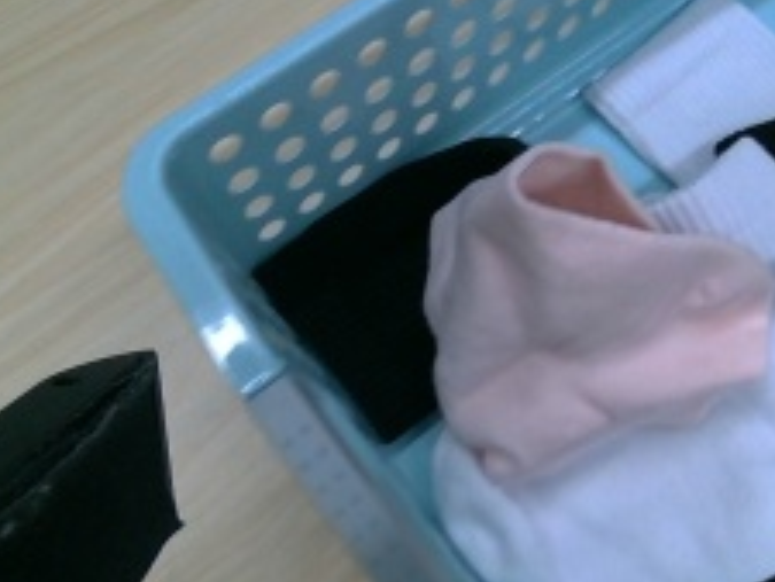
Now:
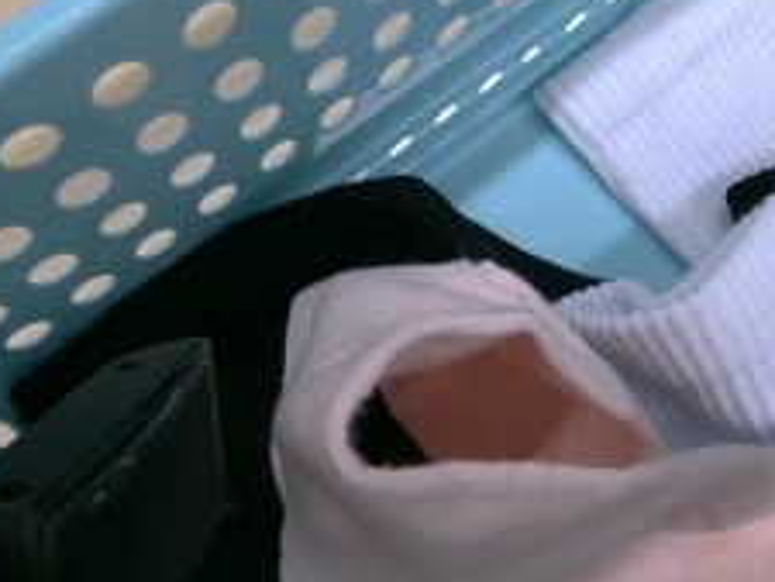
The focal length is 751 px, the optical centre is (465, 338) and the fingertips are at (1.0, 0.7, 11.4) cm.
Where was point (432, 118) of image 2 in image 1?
[519, 109]
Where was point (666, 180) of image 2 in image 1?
[674, 144]
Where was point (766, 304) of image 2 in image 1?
[740, 196]
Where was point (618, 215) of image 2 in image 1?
[642, 167]
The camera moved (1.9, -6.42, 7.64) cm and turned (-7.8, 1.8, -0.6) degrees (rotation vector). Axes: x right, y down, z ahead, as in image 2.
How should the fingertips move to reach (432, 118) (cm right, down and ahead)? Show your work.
In image 1: (519, 109)
Lens distortion: small
Corrected for the turn = (519, 109) rotated by (7.8, -1.8, 0.6) degrees = (501, -7)
Disparity in y = -7 - 118 = -125 px
Pixels from centre = -7 - 338 = -345 px
Depth = (focal length * move down - pixels from centre * move ahead) / disparity = (751 * (-6.42) - (-345) * 7.64) / (-125) = (-4821.42 - (-2635.8)) / (-125) = -2185.62 / (-125) = 17.5 cm
Right of the camera = (x - centre x) * depth / focal length = (432 - 465) * 17.5 / 751 = -0.8 cm
Down from the camera = (y - centre y) * depth / focal length = (118 - 338) * 17.5 / 751 = -5.1 cm
Offset = (right, down, depth) - fingertips = (-0.8, -5.1, 17.5) - (1.0, 0.7, 11.4) = (-1.8, -5.8, 6.1) cm
Between the fingers? no
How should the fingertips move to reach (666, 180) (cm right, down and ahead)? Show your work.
In image 1: (674, 144)
Lens distortion: small
Corrected for the turn = (674, 144) rotated by (7.8, -1.8, 0.6) degrees = (660, 35)
Disparity in y = 35 - 180 = -145 px
Pixels from centre = 35 - 338 = -303 px
Depth = (focal length * move down - pixels from centre * move ahead) / disparity = (751 * (-6.42) - (-303) * 7.64) / (-145) = (-4821.42 - (-2314.92)) / (-145) = -2506.5 / (-145) = 17.3 cm
Right of the camera = (x - centre x) * depth / focal length = (666 - 465) * 17.3 / 751 = 4.6 cm
Down from the camera = (y - centre y) * depth / focal length = (180 - 338) * 17.3 / 751 = -3.6 cm
Offset = (right, down, depth) - fingertips = (4.6, -3.6, 17.3) - (1.0, 0.7, 11.4) = (3.6, -4.3, 5.9) cm
Between the fingers? no
